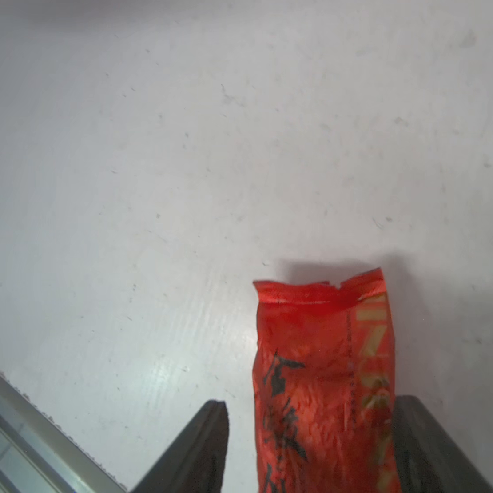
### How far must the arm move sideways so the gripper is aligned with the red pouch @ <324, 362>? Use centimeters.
Right 1.2 cm

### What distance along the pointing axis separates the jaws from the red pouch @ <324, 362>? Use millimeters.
Approx. 13 mm

